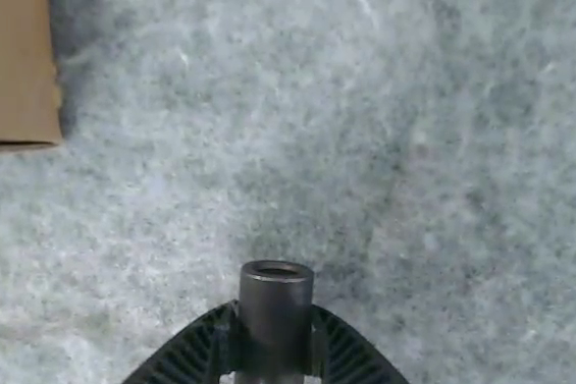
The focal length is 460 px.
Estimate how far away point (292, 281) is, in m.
0.111
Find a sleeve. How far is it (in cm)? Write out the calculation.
Position in the image: (275, 306)
Edges: (241, 335), (311, 337)
Span in the image = √((311 − 241)² + (337 − 335)²) = 70 px
True span ≈ 1.8 cm
Depth = focal length × true span ÷ span in the image = 460 × 1.8 ÷ 70 = 11.8 cm
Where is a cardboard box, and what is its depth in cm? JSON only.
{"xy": [8, 70], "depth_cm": 10.7}
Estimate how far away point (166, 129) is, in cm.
12.6
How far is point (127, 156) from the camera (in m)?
0.128
